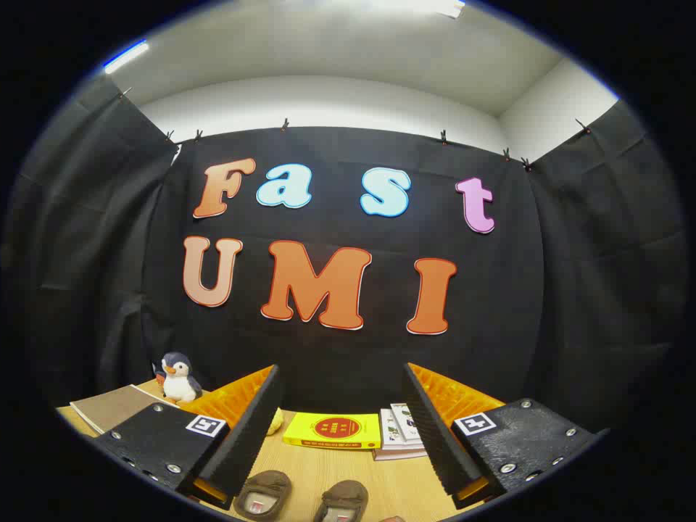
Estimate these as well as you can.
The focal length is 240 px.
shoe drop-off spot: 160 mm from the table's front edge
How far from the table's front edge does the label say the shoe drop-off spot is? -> 160 mm
Find the distance between the yellow book at pixel (333,431) and the camera. Give it in millimetres. No need to be exact. Say it as you would aloud. -> five hundred six millimetres
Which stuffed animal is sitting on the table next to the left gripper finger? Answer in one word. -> Penguin
Please report the distance between the lens and the spot at (415,433). Give it in millimetres. No need to be exact. Say it as you would aloud. -> four hundred fifty millimetres
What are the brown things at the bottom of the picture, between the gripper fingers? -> They are a pair of brown shoes.
What distance is the plush penguin at pixel (178,378) from the camera at, in millimetres? No need to be exact. Say it as you would aloud. -> five hundred twenty millimetres
What distance separates the plush penguin at pixel (178,378) from the yellow book at pixel (333,431), in millimetres? No need to be exact. Say it as you would aloud. -> five hundred fifteen millimetres
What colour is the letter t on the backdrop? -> Pinkish purple
